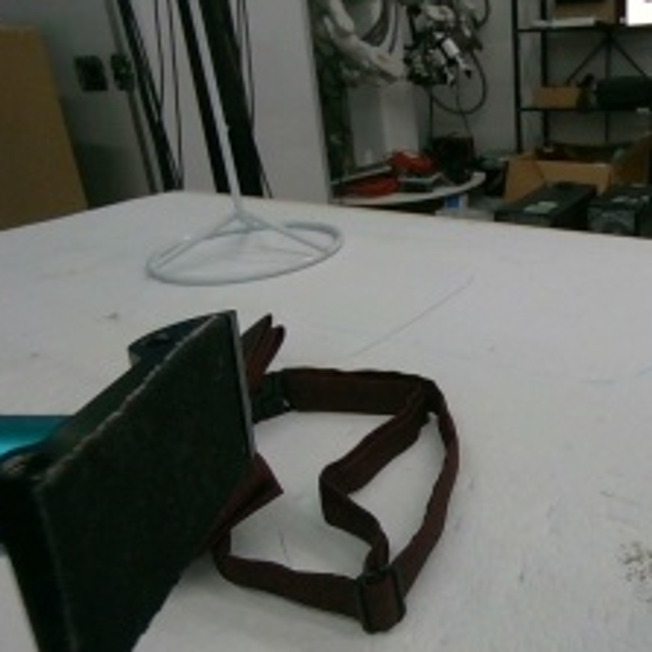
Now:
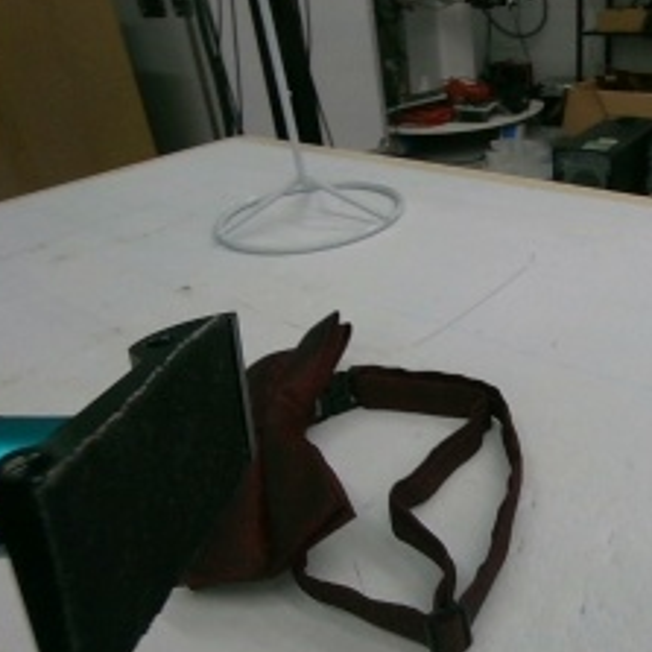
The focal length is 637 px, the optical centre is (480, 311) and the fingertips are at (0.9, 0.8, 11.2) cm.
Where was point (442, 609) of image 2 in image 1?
[373, 572]
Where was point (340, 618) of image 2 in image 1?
[264, 601]
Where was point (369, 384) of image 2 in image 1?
[302, 385]
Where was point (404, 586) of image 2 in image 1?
[333, 564]
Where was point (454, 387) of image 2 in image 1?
[389, 383]
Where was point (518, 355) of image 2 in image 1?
[456, 359]
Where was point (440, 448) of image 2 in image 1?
[374, 434]
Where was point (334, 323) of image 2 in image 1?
[267, 325]
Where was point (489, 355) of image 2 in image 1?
[427, 360]
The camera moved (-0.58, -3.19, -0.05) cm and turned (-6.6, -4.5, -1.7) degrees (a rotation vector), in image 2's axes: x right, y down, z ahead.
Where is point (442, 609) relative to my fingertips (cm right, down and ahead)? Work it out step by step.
In image 1: (373, 572)
Lens distortion: small
With the camera's turn undone = (373, 572) rotated by (6.6, 4.5, 1.7) degrees = (421, 485)
Parallax in y = 485 - 609 = -124 px
Pixels from centre = 485 - 311 = 174 px
Depth = (focal length * move down - pixels from centre * move ahead) / parallax = (637 * (-3.19) - 174 * (-0.05)) / (-124) = (-2032.03 - (-8.7)) / (-124) = -2023.33 / (-124) = 16.3 cm
Right of the camera = (x - centre x) * depth / focal length = (442 - 480) * 16.3 / 637 = -1.0 cm
Down from the camera = (y - centre y) * depth / focal length = (609 - 311) * 16.3 / 637 = 7.6 cm
Offset = (right, down, depth) - fingertips = (-1.0, 7.6, 16.3) - (0.9, 0.8, 11.2) = (-1.9, 6.8, 5.1) cm
Would the fingertips close on that exact spot? no
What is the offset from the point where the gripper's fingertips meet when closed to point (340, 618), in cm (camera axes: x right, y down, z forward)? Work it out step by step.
In image 1: (264, 601)
Lens distortion: small
With the camera's turn undone = (264, 601) rotated by (6.6, 4.5, 1.7) degrees = (320, 506)
Parallax in y = 506 - 618 = -112 px
Pixels from centre = 506 - 311 = 195 px
Depth = (focal length * move down - pixels from centre * move ahead) / parallax = (637 * (-3.19) - 195 * (-0.05)) / (-112) = (-2032.03 - (-9.75)) / (-112) = -2022.28 / (-112) = 18.1 cm
Right of the camera = (x - centre x) * depth / focal length = (340 - 480) * 18.1 / 637 = -4.0 cm
Down from the camera = (y - centre y) * depth / focal length = (618 - 311) * 18.1 / 637 = 8.7 cm
Offset = (right, down, depth) - fingertips = (-4.0, 8.7, 18.1) - (0.9, 0.8, 11.2) = (-4.9, 7.9, 6.9) cm
Would the fingertips close on that exact spot? no
